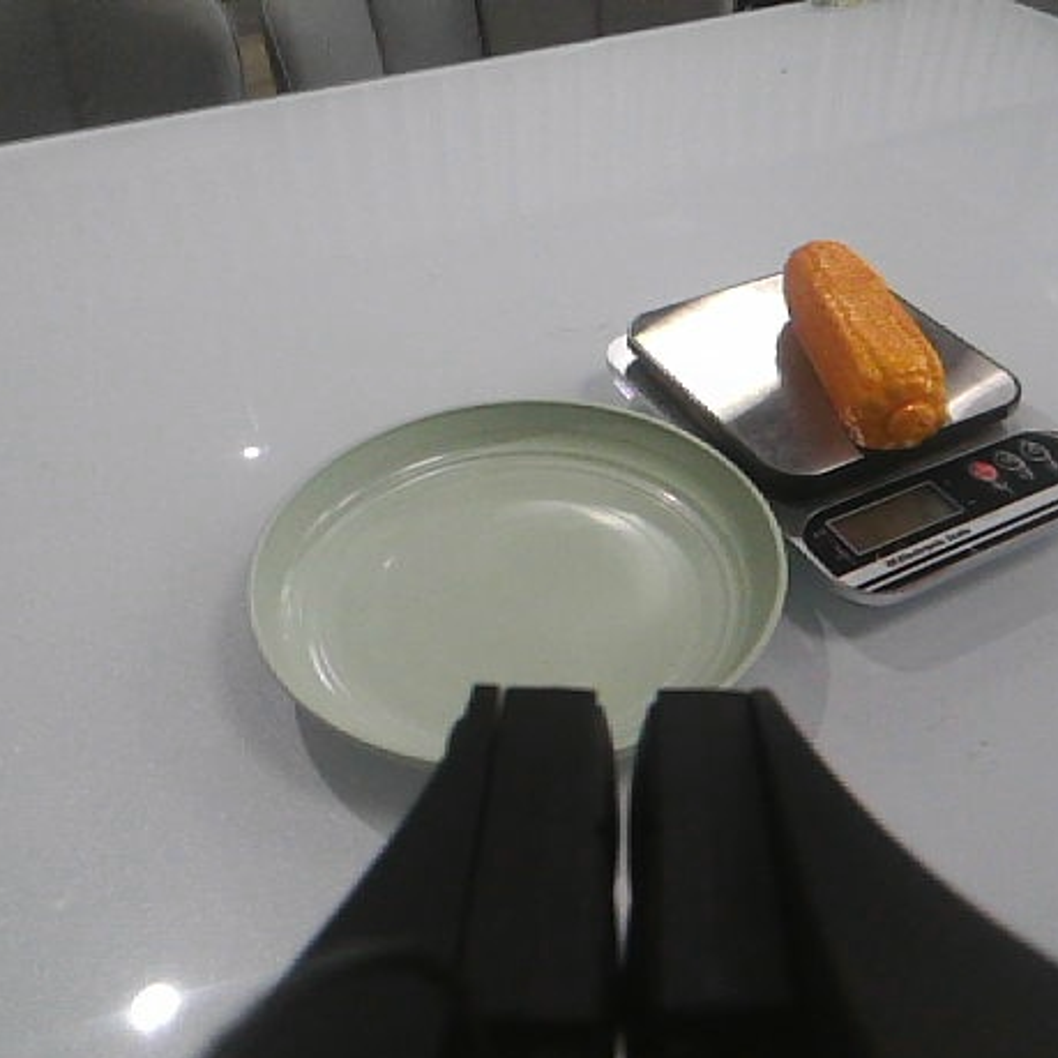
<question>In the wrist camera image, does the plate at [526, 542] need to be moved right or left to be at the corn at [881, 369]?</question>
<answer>right</answer>
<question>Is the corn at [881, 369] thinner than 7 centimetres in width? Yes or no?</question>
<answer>yes</answer>
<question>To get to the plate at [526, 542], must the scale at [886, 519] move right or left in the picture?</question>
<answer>left</answer>
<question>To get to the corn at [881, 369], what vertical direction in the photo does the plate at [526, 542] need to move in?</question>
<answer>up</answer>
